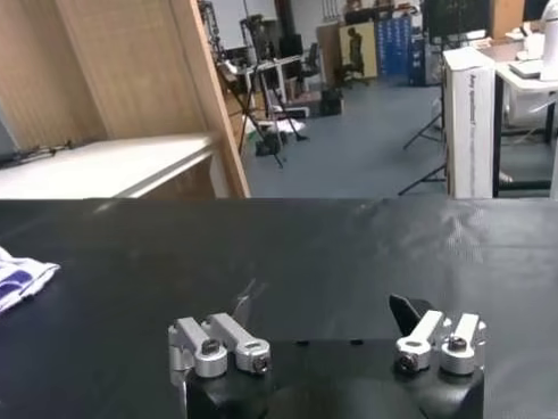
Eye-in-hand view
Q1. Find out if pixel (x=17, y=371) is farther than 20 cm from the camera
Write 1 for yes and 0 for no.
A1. 1

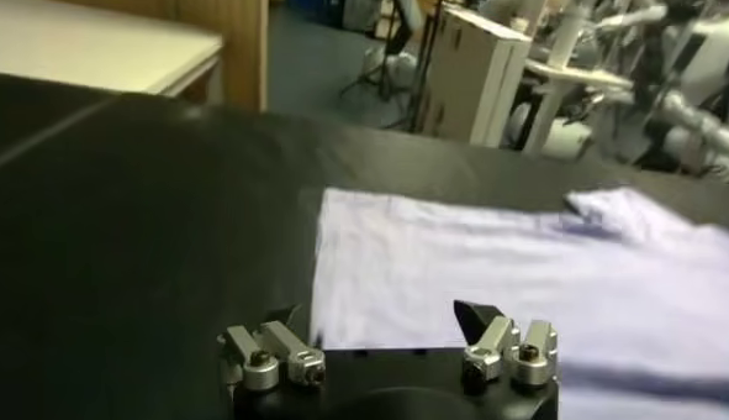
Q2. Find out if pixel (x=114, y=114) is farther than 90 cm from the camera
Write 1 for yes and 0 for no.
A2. 0

